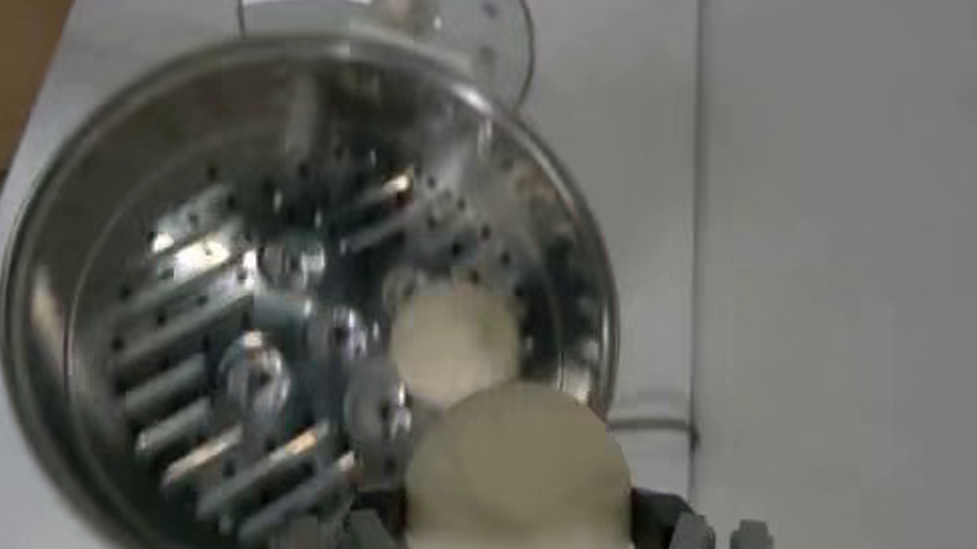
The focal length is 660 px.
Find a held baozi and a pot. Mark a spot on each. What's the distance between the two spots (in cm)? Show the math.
Held baozi: at (516, 476), depth: about 22.7 cm
Pot: at (140, 236), depth: about 37.2 cm
Offset in the image plane: about 23.1 cm
Depth offset = 37.2 - 22.7 = 14.5 cm
Straight-line distance = sqrt(offset in the image plane^2 + depth offset^2) = sqrt(23.1^2 + 14.5^2) = 27.3 cm
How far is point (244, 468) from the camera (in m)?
0.362
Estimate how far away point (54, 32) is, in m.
1.270
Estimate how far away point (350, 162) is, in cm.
41.9
